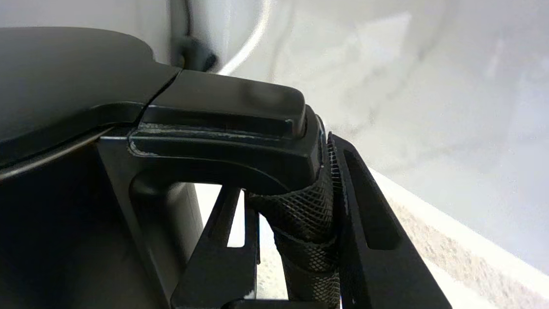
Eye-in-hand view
Of pixel (x=430, y=223) and pixel (x=483, y=113), which is a longer way from the camera?
Pixel (x=430, y=223).
Give me the depth of pixel (x=508, y=133). Give it in m.
0.234 m.
Estimate the distance that separates pixel (x=41, y=0) and pixel (x=450, y=152). Give it in m.
0.402 m.
